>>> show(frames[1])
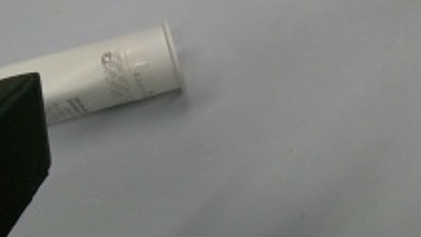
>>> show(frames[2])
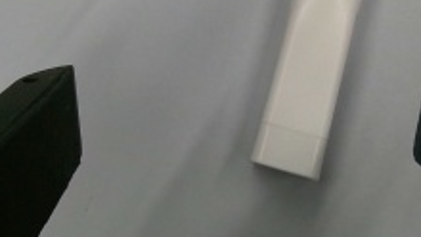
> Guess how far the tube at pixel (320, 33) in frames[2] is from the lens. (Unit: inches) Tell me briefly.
5.2 inches.
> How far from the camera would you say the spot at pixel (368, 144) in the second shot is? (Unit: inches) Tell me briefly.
Roughly 5.4 inches.
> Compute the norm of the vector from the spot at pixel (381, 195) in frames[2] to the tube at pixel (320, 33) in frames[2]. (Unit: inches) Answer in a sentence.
They're about 2.2 inches apart.
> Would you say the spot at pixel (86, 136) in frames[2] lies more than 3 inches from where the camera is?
Yes
